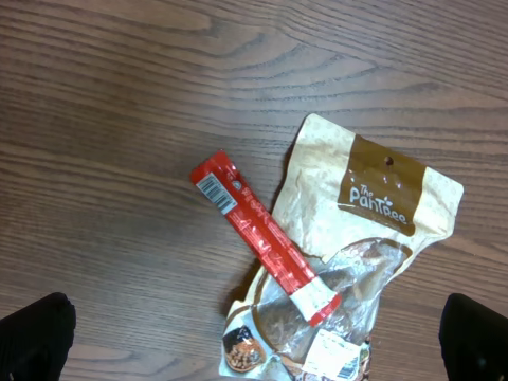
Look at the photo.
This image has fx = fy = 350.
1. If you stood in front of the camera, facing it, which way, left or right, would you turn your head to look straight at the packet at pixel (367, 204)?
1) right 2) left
2)
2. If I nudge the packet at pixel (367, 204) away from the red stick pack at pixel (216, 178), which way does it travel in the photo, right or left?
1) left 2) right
2)
